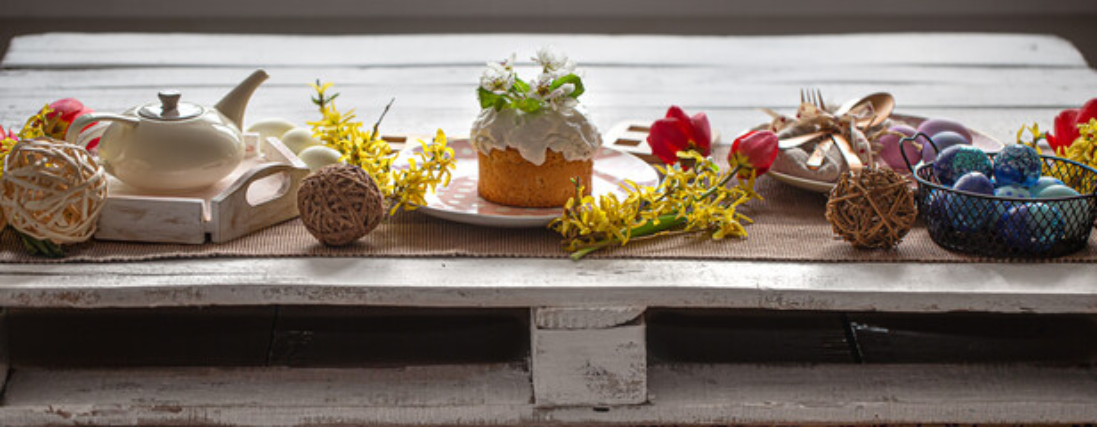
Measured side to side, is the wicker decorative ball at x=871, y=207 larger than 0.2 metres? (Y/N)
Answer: N
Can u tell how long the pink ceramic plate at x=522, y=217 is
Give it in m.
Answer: 0.26 metres
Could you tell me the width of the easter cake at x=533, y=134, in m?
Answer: 0.13 metres
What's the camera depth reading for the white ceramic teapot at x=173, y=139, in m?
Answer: 1.85 metres
